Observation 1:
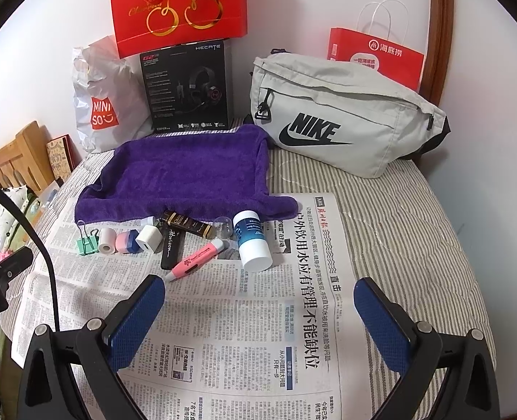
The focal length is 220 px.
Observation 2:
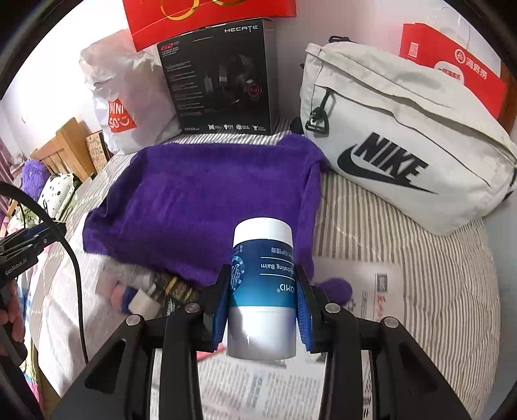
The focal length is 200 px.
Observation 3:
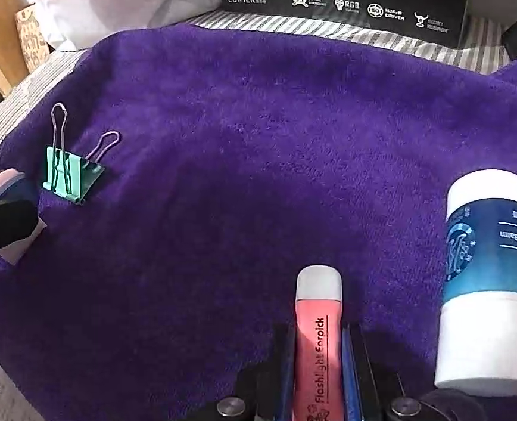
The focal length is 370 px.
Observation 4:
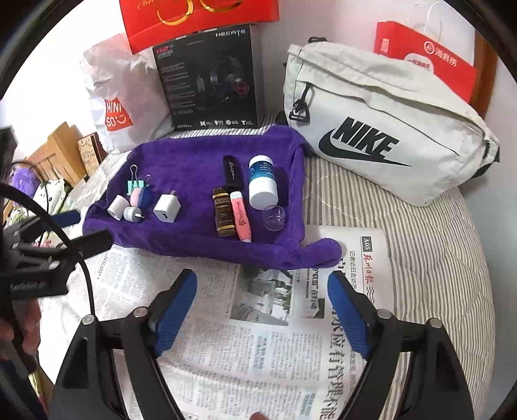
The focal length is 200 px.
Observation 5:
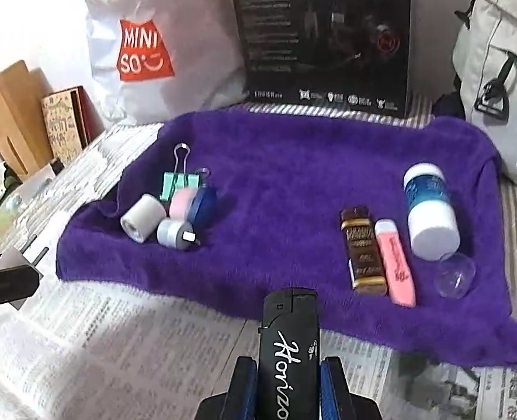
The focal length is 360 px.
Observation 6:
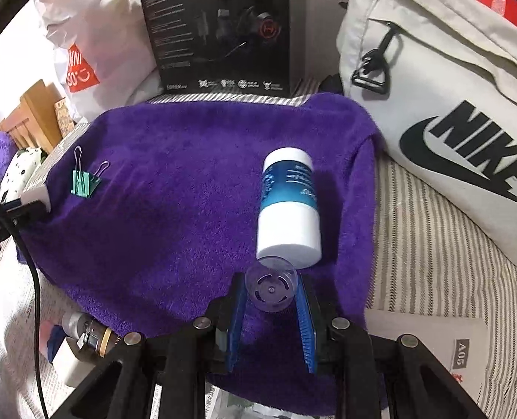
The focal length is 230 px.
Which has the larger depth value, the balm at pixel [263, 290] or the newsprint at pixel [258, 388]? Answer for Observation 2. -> the newsprint
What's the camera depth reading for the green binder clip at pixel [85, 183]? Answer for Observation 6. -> 7.6 in
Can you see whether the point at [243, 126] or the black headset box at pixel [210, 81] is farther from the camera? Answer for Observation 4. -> the point at [243, 126]
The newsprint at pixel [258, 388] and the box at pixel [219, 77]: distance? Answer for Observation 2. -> 17.3 in
